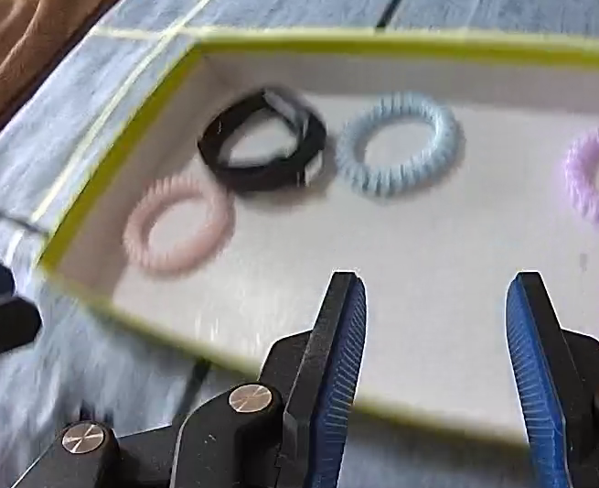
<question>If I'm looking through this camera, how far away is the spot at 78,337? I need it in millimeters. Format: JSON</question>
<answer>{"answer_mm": 248}</answer>
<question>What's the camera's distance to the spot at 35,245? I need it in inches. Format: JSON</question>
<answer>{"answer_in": 11.5}</answer>
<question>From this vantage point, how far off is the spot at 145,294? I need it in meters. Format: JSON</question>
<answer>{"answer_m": 0.246}</answer>
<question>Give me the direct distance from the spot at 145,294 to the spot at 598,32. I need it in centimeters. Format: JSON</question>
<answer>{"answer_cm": 25.1}</answer>
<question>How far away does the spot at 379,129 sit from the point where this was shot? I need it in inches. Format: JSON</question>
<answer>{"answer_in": 9.8}</answer>
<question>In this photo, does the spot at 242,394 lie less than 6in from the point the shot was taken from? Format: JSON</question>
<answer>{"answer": true}</answer>
